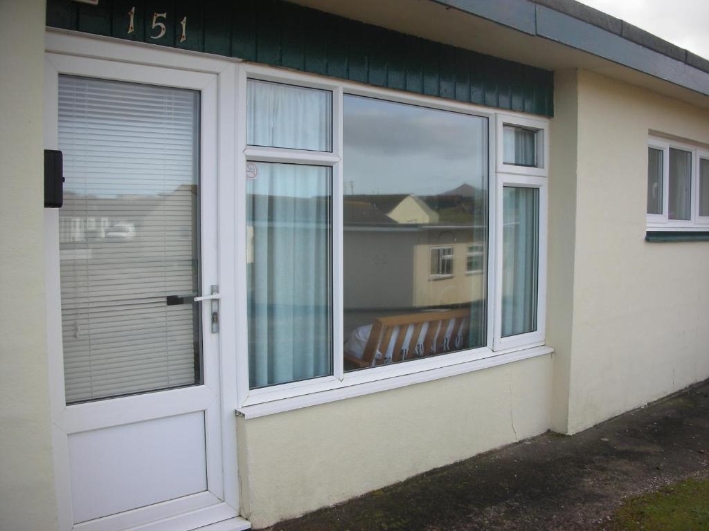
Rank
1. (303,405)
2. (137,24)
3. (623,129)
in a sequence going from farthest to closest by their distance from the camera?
(623,129)
(303,405)
(137,24)

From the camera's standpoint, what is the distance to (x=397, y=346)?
4262mm

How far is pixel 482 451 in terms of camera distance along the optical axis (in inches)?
176

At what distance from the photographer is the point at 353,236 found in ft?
12.9

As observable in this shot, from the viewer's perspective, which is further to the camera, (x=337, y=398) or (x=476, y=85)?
(x=476, y=85)

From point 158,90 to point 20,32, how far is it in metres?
0.79

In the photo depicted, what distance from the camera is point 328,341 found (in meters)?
3.71

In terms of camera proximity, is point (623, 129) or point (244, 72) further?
point (623, 129)

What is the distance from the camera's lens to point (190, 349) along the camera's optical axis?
3.15 meters

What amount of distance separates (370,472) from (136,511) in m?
1.47

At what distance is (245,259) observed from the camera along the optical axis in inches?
128

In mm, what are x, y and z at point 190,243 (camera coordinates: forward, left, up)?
(3127, 897, 120)

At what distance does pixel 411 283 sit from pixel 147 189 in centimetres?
223

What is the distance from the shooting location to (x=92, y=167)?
2.84m

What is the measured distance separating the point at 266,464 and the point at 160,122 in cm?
199

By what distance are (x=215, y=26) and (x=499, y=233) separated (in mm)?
2706

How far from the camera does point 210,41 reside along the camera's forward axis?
3.05 metres

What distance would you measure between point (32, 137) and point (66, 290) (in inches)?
31.8

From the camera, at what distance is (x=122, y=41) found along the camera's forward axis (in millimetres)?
2797

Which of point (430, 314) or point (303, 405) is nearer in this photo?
point (303, 405)

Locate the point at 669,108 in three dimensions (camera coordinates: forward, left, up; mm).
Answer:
(5770, -3182, 1586)

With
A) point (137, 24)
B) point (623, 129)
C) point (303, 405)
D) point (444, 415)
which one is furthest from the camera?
point (623, 129)

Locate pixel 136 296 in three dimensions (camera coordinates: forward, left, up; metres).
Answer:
(2.98, 1.14, -0.16)
